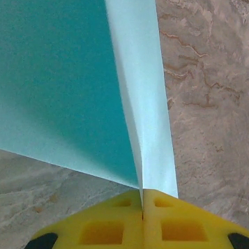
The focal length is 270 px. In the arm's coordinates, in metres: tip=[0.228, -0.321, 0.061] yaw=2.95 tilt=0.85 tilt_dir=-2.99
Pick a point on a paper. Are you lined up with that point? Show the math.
Paper: at (50, 40)
Where the gripper would land if lowered vertically: (66, 166)
Error right in the picture ≈ -0.027 m
Error up in the picture ≈ 0.055 m
Picture right, in the arm's axes = (cos(yaw), sin(yaw)) = (cos(2.95), sin(2.95)) = (-0.982, 0.190)
Picture up, in the arm's axes = (-sin(yaw), cos(yaw)) = (-0.190, -0.982)
Move = error right · picture right + error up · picture up = -0.027 · (-0.982, 0.190) + 0.055 · (-0.190, -0.982) = (0.016, -0.059) m
Target = tip + move = (0.228, -0.321) + (0.016, -0.059) = (0.244, -0.380) m
Length of the move = √(0.016² + (-0.059)²) = 0.061 m
Lined up (within 0.02 m)? 0.061 ≥ 0.02, so no
